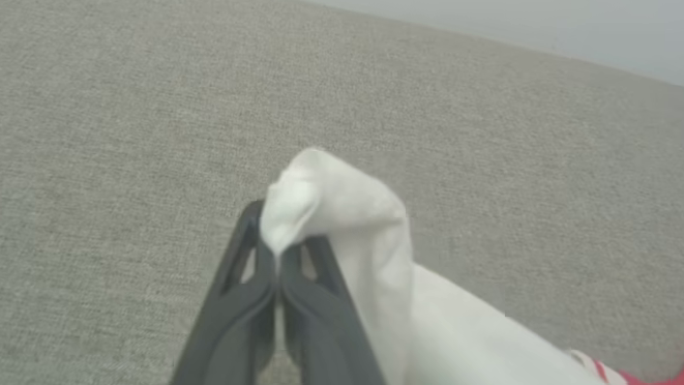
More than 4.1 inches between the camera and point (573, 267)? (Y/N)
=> Y
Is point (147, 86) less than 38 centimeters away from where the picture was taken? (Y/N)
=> Y
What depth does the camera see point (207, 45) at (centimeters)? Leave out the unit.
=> 31.0
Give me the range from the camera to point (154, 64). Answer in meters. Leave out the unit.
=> 0.280
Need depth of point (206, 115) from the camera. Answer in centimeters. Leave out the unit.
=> 25.7
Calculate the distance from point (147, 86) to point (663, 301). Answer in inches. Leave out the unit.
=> 10.8
